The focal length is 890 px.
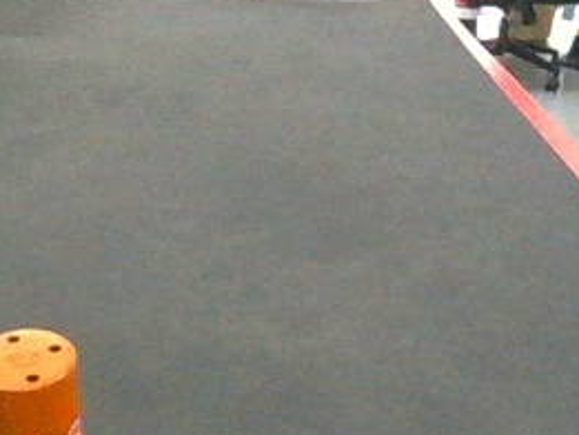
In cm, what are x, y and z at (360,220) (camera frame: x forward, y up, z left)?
(72.8, -0.5, -5.5)

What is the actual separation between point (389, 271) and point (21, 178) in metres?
0.330

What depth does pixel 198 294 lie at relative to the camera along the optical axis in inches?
23.26

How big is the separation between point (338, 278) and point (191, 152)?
0.889 feet

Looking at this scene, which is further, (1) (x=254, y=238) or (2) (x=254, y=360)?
(1) (x=254, y=238)

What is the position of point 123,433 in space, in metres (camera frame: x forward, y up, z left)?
(0.445, -0.112, 0.086)

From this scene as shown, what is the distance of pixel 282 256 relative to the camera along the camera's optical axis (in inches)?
25.82

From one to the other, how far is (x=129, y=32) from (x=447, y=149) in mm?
547

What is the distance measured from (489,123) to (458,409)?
0.533 m

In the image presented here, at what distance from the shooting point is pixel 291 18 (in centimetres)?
136.7

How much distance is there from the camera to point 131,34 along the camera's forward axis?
1235 mm

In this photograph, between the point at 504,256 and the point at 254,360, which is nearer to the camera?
the point at 254,360

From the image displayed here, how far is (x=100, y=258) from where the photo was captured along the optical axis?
630 millimetres

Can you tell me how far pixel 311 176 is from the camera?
2.658 feet

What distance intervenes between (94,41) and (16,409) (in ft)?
3.016

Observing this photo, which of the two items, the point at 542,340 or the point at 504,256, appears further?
the point at 504,256

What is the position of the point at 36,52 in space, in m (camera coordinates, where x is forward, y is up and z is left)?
(1.122, 0.207, 0.319)

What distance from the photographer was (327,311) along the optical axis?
585 mm

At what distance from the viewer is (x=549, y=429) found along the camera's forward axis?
485 mm

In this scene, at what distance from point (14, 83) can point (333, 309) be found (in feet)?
1.904

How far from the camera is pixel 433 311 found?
0.596m
